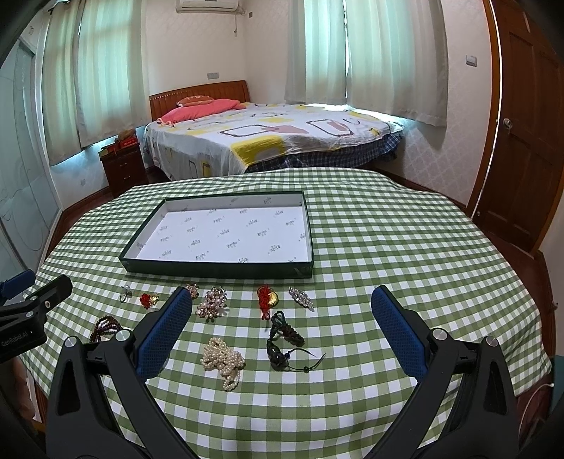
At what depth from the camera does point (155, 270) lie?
1.012 ft

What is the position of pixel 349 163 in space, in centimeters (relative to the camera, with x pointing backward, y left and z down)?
(-115.3, -37.8, -36.4)

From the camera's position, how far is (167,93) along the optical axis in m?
1.93

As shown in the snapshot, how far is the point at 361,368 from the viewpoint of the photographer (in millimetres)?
193

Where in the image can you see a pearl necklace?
(222, 358)

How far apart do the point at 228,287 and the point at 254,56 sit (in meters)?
3.03

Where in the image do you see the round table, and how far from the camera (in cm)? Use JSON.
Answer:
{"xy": [422, 265], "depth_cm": 31.0}

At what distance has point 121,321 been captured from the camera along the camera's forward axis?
0.773 ft

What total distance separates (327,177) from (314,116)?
92.5 cm

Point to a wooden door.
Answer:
(521, 141)

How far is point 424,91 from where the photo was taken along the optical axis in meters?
1.08

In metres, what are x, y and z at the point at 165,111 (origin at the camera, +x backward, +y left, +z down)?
(-2.008, 1.371, -1.358)

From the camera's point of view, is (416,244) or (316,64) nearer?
(416,244)

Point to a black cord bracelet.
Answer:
(283, 337)

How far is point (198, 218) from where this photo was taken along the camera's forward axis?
44.9 centimetres

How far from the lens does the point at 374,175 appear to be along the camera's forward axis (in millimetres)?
650

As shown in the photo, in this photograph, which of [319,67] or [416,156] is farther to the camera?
[319,67]

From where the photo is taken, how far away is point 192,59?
1949mm

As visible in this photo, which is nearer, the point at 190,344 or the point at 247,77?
the point at 190,344

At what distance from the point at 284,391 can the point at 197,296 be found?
0.582 ft

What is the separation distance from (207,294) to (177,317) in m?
0.20
